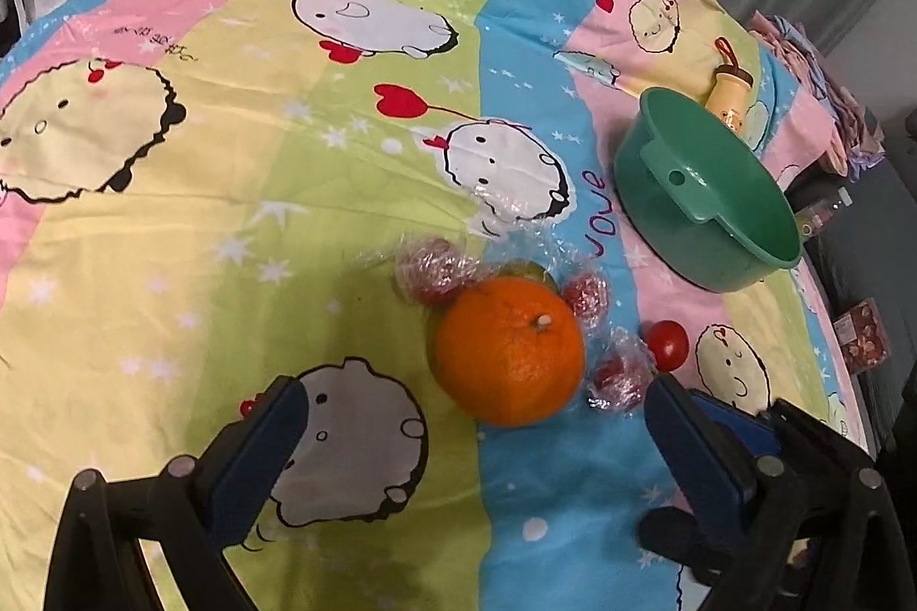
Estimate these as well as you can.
If a marble started at the green bowl at [695, 191] and rolled straight toward the right edge of the photo, would it cross the photo's centre line? No
Which edge of the photo, right or left, is the green bowl at [695, 191] farther from? Left
